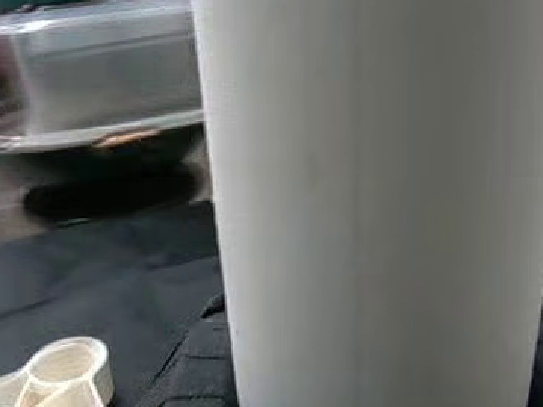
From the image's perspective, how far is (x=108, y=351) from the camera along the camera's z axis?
37.7 centimetres

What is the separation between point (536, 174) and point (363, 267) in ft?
0.057

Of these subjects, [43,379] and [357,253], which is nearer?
[357,253]

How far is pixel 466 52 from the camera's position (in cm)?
5.0

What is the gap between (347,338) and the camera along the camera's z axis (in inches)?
2.15

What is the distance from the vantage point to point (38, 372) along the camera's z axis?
1.102 feet

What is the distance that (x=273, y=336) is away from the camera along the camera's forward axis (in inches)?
2.27

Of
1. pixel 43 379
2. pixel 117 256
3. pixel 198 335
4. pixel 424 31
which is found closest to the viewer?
pixel 424 31

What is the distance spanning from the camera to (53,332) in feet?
1.322

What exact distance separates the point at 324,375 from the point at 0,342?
1.298 feet

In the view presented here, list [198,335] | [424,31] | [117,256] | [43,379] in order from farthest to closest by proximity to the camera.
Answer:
[117,256]
[43,379]
[198,335]
[424,31]

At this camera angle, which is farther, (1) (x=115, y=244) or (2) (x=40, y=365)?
(1) (x=115, y=244)

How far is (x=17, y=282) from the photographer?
46.9 cm

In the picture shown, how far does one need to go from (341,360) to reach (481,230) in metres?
0.017

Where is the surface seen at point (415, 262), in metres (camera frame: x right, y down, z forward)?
(0.012, 0.005, 0.053)

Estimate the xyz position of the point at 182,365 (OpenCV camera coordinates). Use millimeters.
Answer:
(-10, 19, 70)

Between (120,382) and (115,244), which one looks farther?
(115,244)

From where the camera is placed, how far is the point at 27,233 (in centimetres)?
54.4

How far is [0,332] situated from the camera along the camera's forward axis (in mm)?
410

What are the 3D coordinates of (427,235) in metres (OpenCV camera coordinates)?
(0.013, 0.003, 0.052)

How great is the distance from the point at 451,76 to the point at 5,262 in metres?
0.508

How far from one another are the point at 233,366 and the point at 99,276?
1.354ft
